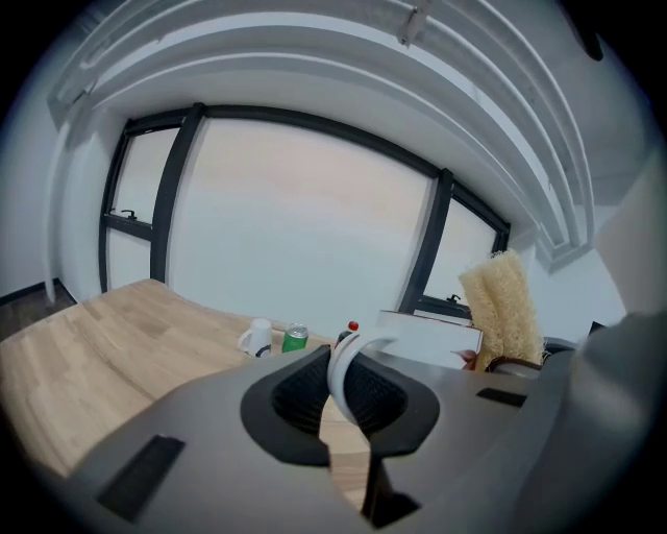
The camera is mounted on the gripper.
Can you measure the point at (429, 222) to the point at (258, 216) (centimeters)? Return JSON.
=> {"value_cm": 101.4}
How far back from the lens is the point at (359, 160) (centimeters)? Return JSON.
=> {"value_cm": 80.7}
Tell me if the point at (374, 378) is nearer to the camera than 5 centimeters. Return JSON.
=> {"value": false}
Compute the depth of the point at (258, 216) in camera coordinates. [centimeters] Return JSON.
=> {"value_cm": 80.1}
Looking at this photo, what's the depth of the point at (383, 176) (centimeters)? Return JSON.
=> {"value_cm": 84.1}
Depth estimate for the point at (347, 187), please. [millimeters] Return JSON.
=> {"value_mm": 831}
